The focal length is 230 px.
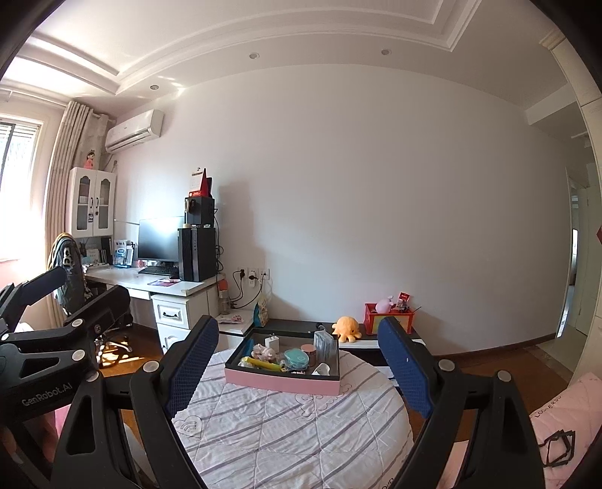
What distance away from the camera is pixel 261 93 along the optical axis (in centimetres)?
162.5

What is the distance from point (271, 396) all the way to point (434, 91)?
2412 millimetres

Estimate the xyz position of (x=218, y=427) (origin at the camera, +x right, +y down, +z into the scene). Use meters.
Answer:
(-0.155, 0.334, 0.347)

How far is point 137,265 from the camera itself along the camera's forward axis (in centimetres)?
188.6

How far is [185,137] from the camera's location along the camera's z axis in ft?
5.756

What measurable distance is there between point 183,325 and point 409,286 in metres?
1.609

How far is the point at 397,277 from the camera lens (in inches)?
63.70

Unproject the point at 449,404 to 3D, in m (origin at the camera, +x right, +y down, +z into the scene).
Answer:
(0.051, 0.049, 0.053)

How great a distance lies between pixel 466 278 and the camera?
60.24 inches

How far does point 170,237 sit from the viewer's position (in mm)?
1669

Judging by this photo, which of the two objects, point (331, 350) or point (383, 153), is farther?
point (383, 153)

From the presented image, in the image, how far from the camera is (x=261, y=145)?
5.483ft

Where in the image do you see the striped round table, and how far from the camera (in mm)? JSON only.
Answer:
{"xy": [286, 433], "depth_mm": 354}

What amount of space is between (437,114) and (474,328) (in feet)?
6.207

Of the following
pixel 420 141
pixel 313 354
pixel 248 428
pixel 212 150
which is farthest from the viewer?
pixel 212 150

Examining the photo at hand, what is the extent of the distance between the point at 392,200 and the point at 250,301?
1.328 metres

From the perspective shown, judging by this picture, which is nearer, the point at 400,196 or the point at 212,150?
the point at 400,196

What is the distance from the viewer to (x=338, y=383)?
1.548ft
